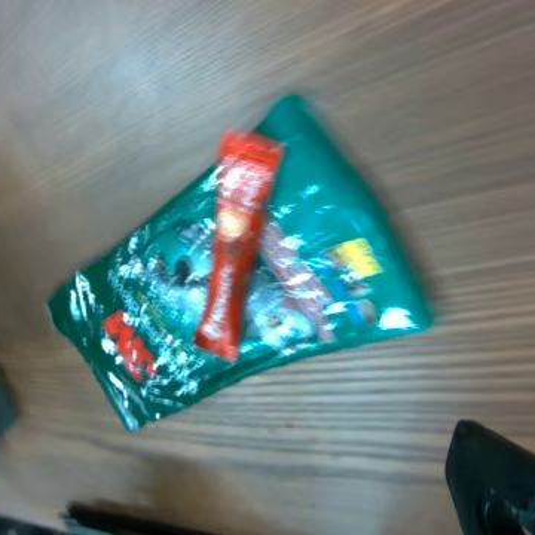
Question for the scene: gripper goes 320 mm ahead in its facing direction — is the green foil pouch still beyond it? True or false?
False.
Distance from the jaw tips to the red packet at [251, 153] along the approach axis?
177 mm.
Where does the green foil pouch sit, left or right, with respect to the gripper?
Right.
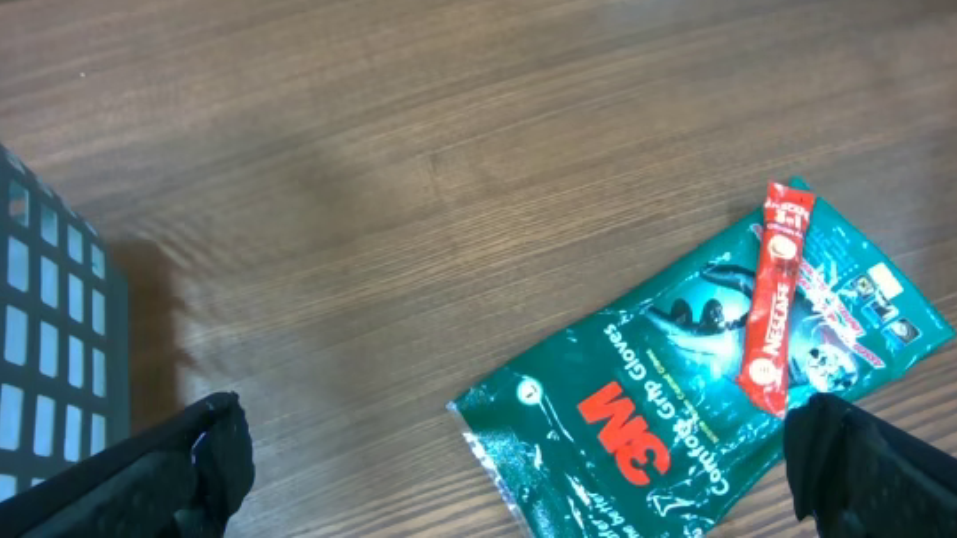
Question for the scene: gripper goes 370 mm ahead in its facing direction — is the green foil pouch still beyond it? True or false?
False.
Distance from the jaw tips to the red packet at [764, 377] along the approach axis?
196 mm.
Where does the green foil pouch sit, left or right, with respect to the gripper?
Right.
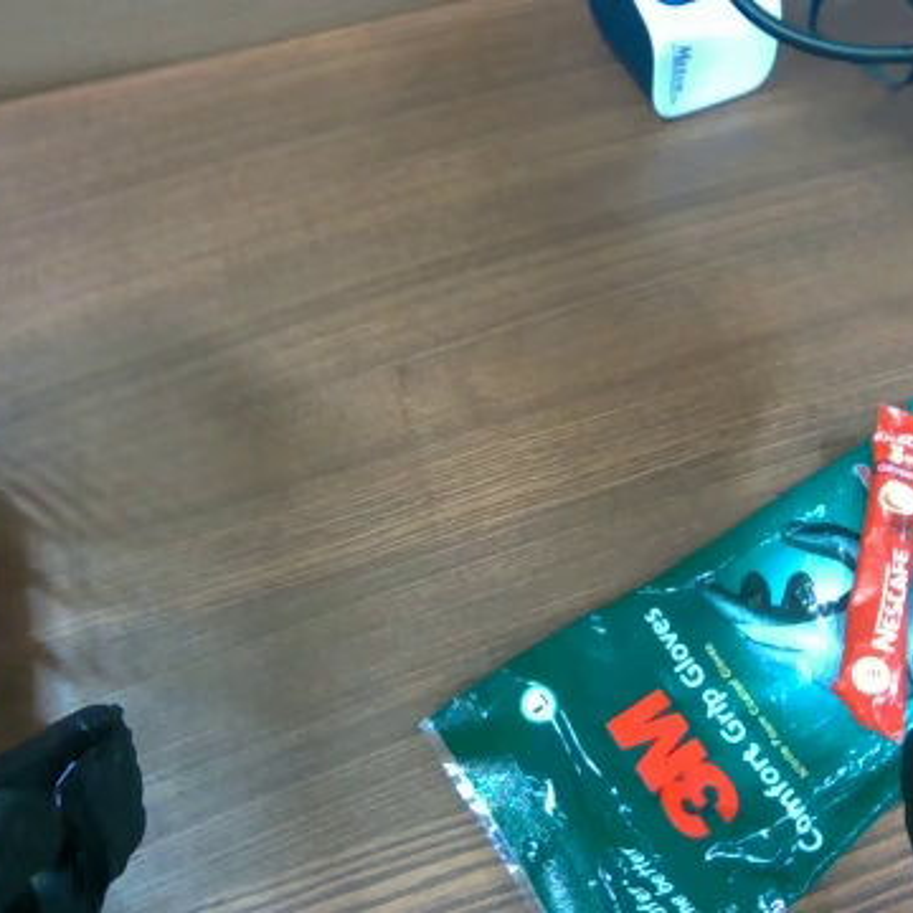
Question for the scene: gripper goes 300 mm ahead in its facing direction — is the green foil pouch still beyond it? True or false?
False.
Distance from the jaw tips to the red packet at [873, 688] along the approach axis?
195 mm.
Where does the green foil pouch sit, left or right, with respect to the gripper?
Right.
